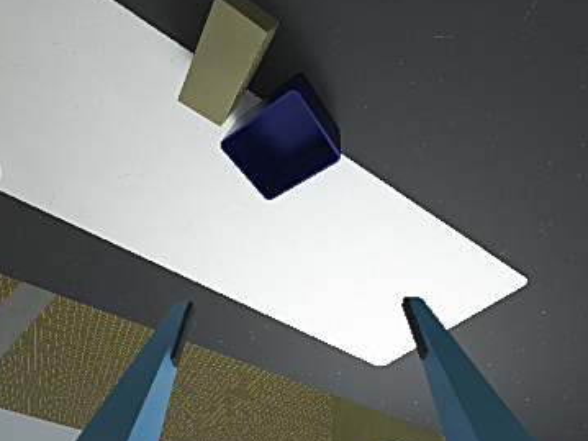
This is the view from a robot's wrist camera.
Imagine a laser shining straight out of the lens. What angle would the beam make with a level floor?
53°.

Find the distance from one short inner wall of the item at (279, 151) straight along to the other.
8.5 cm.

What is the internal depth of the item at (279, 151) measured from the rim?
5.8 cm.

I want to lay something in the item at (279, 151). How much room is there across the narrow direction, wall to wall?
7.1 cm.

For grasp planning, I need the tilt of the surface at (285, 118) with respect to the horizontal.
0°.

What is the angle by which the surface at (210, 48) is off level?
0°.

